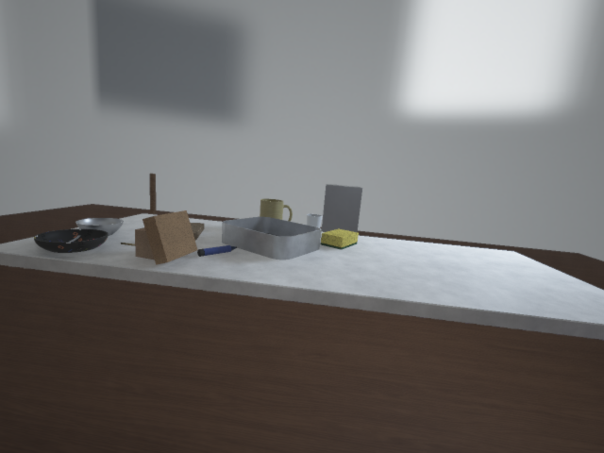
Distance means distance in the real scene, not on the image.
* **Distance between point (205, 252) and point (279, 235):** 30.7 centimetres
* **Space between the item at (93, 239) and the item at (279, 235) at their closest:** 27.1 centimetres
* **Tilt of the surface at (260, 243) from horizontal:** 90 degrees
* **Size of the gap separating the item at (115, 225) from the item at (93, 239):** 1.2 centimetres
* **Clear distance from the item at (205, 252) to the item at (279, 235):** 1.8 centimetres
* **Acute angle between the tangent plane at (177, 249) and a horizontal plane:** 71 degrees
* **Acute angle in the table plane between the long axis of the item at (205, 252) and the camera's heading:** 44 degrees
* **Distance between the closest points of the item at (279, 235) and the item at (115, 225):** 27.3 centimetres
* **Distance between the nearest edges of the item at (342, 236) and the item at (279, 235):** 2.4 centimetres
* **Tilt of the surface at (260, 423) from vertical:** 90 degrees
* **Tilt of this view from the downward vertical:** 79 degrees
